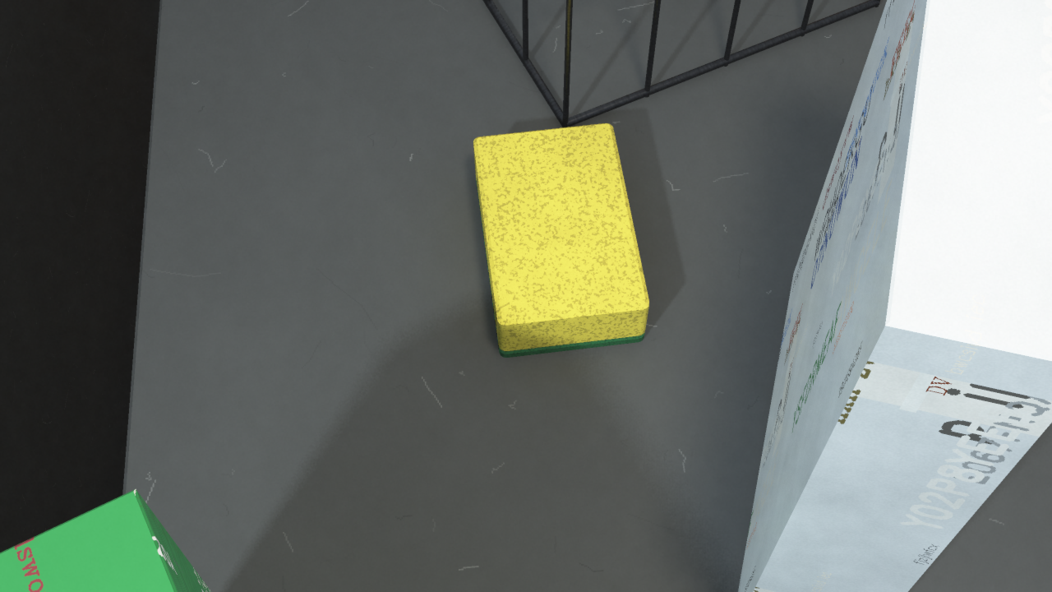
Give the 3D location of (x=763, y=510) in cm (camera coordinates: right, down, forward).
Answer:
(10.0, 9.0, 53.0)

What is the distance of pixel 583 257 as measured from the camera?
2.029 feet

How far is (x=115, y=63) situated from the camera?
1.210 meters

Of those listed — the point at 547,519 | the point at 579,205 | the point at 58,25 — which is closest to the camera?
the point at 547,519

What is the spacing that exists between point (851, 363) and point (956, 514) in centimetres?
7.3

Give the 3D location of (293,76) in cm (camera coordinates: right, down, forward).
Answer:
(-13.4, -12.6, 72.5)

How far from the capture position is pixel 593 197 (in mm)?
636

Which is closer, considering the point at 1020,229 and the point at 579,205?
the point at 1020,229

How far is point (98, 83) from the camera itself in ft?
3.762

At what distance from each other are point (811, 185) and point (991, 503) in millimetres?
193

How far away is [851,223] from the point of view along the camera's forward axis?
0.438 m

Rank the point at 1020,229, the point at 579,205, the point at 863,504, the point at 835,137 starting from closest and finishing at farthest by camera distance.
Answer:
1. the point at 1020,229
2. the point at 863,504
3. the point at 579,205
4. the point at 835,137

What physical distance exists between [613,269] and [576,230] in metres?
0.029

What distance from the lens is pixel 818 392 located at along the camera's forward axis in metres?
0.425

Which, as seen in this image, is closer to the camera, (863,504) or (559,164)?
(863,504)

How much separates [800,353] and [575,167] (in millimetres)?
177

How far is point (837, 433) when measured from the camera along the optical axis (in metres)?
0.368

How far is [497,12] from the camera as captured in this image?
0.741 m

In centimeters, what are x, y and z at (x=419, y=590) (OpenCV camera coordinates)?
(-4.8, 13.4, 57.2)

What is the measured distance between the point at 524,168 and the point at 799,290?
15.3 centimetres

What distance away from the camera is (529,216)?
2.069ft

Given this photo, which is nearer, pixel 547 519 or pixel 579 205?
pixel 547 519

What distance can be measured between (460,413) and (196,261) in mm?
166
